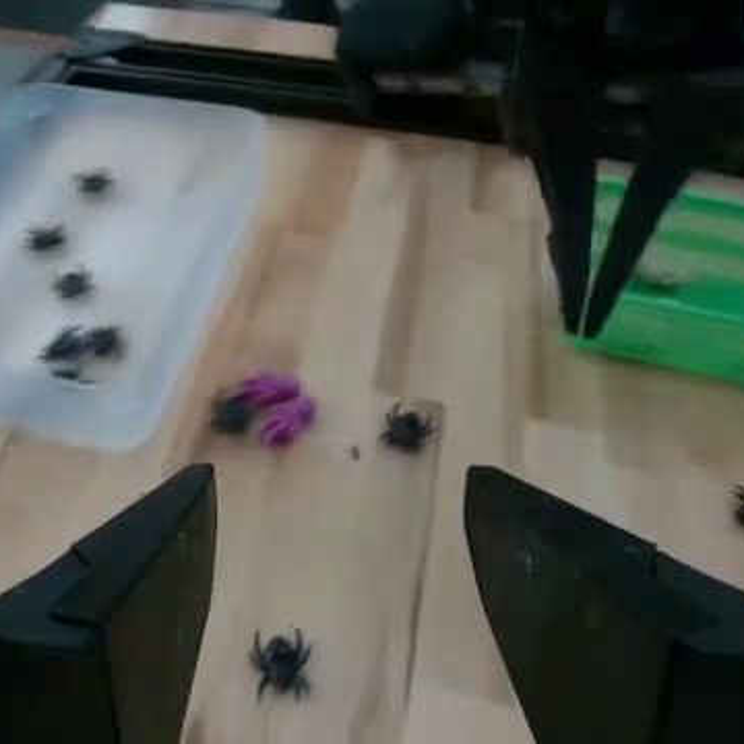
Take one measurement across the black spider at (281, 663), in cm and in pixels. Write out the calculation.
True size ≈ 2.1 cm
Endpoints: (255, 665), (305, 663)
Size in the image = √((305 - 255)² + (665 - 663)²) = 50 px
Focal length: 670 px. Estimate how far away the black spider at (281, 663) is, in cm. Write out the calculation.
Depth = focal length × true size / size in the image = 670 × 2.1 / 50 = 28.1 cm
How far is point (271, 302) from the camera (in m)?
0.43
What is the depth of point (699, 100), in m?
0.19
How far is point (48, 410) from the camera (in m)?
0.34
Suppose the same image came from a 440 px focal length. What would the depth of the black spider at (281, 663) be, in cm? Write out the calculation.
Depth = focal length × true size / size in the image = 440 × 2.1 / 50 = 18.5 cm
